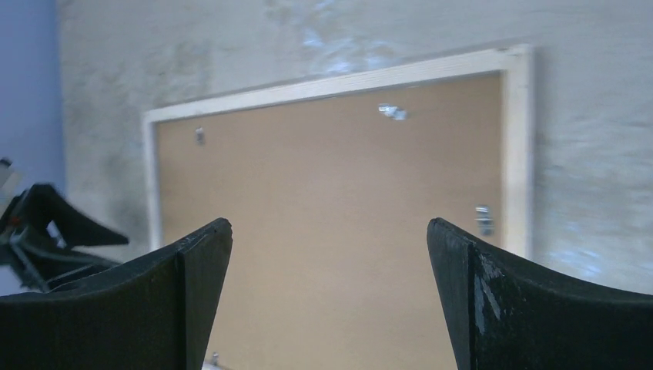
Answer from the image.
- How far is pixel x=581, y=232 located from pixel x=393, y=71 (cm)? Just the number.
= 18.3
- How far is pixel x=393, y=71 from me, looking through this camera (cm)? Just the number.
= 28.1
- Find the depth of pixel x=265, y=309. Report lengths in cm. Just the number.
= 37.6
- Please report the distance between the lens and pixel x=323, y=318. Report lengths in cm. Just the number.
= 33.7
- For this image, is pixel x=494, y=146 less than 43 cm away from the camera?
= yes
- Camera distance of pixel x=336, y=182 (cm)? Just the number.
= 31.7
